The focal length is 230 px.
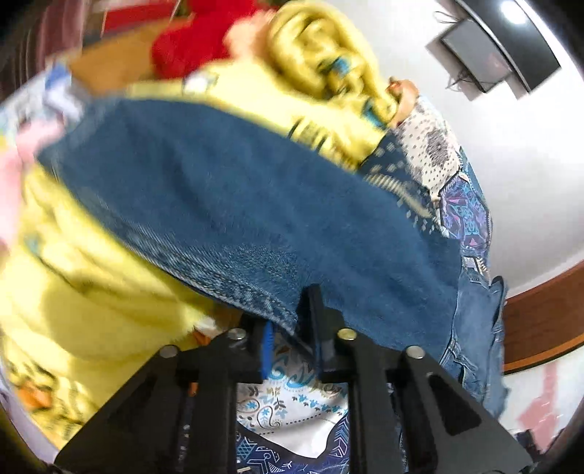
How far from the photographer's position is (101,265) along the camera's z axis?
88 millimetres

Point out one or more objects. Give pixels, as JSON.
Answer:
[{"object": "yellow fleece blanket", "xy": [91, 292]}]

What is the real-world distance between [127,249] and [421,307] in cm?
22.7

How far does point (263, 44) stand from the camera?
8.01 inches

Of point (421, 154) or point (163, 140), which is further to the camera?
point (421, 154)

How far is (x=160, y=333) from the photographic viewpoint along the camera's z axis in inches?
3.95

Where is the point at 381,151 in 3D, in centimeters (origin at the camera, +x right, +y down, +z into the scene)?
(10.9, -10.3, 24.6)

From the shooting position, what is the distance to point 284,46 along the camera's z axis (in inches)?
7.53

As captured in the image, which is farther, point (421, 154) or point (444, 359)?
point (421, 154)

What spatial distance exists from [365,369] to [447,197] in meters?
0.563

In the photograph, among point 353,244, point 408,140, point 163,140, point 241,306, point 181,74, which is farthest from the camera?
point 408,140

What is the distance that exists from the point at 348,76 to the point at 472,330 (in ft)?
1.200

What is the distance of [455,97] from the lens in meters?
0.864

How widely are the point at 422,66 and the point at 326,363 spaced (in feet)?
4.823

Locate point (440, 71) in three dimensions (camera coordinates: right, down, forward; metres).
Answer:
(0.847, -0.939, 0.803)

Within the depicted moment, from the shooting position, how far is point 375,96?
24.6 cm

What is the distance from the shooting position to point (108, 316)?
0.084m

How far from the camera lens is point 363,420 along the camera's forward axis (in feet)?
0.132
